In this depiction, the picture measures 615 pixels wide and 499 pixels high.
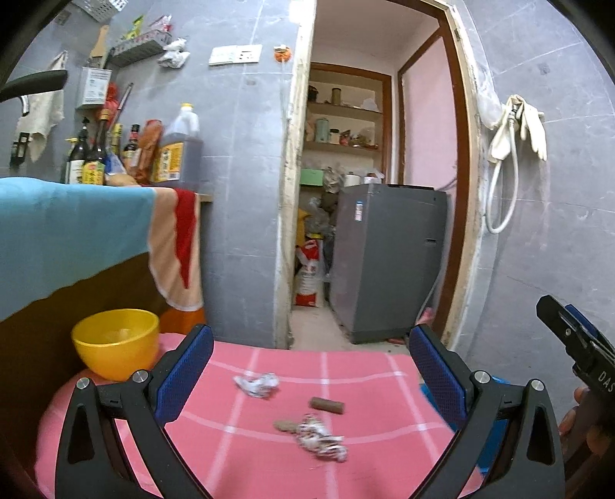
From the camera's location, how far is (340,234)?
1437 millimetres

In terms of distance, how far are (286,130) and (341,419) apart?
0.703 metres

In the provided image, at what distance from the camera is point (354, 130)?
1868 millimetres

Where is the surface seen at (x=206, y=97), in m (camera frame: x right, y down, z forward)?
(-0.325, -0.510, 0.566)

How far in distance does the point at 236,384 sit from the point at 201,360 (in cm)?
21.5

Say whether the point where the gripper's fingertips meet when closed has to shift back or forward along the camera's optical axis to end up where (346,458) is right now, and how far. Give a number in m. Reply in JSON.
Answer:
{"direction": "forward", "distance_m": 0.038}

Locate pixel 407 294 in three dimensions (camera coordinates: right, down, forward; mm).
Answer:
(530, 191, 1183)

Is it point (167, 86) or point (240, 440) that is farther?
point (167, 86)

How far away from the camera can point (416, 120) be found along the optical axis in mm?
1405

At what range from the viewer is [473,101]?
0.625 meters

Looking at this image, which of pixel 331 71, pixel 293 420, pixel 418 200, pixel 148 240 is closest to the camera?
pixel 293 420

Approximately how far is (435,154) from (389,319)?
3.448 feet

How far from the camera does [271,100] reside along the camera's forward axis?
1.947ft

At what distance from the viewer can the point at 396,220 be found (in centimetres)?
108.5

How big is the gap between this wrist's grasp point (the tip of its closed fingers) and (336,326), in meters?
1.364

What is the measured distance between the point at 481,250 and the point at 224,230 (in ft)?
3.072

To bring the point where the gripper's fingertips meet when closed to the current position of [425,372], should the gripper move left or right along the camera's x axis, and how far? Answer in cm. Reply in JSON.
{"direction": "right", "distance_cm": 5.3}

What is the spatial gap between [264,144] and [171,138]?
0.890ft

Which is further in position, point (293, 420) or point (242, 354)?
point (242, 354)

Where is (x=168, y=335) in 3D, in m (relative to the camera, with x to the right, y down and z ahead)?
(-0.240, 0.132, 0.337)

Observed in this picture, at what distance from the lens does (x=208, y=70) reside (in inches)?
21.21

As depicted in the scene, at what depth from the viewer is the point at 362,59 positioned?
5.180 feet

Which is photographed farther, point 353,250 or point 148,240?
point 353,250

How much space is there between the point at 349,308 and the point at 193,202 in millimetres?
983

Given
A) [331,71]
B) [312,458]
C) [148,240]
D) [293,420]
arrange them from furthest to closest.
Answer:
[331,71] > [148,240] > [293,420] > [312,458]

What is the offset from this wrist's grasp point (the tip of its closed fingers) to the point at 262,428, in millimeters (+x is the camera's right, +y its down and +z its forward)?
(-51, 151, 75)

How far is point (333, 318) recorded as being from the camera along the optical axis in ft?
5.036
